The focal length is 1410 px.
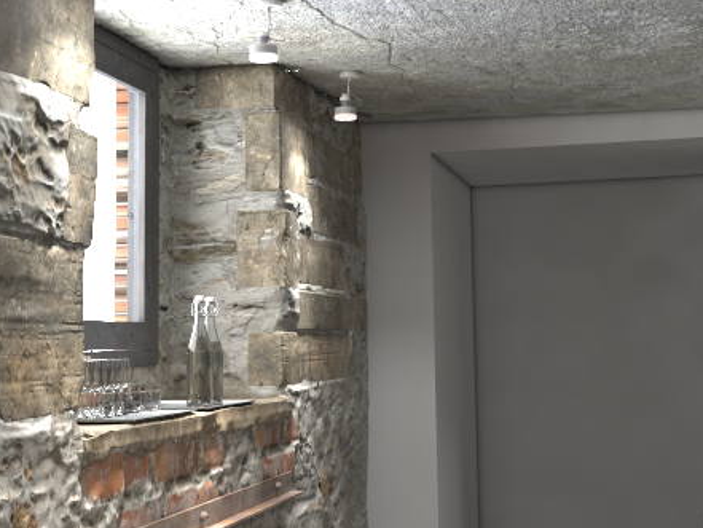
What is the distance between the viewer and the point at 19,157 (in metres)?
2.61

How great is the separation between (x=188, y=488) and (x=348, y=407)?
1.97 meters

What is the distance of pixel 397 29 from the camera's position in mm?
4113

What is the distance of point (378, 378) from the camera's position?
19.1ft

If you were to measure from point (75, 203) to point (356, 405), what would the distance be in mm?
2874

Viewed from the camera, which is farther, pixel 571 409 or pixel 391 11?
pixel 571 409

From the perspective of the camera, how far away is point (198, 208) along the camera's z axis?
4.60m

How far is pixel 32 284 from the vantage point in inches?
105

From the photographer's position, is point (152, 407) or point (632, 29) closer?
point (152, 407)

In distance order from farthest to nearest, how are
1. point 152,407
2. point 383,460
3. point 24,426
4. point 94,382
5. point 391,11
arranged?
point 383,460 → point 391,11 → point 152,407 → point 94,382 → point 24,426

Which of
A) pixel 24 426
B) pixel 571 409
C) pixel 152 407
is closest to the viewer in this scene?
pixel 24 426

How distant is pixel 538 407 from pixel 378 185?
69.3 inches

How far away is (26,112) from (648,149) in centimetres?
380

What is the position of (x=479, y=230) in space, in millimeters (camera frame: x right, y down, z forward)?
(645, -171, 7153)

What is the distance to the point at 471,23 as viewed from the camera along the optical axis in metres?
4.04

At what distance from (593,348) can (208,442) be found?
144 inches

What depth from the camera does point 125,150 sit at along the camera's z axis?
4.26 m

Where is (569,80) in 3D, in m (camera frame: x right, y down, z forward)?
(0.78, -0.65, 4.98)

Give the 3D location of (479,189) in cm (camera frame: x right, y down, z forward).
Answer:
(65, -38, 716)

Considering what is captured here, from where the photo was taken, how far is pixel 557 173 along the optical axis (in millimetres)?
6692

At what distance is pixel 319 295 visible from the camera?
16.3ft

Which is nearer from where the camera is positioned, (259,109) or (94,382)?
(94,382)

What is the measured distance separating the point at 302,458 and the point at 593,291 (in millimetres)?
2744
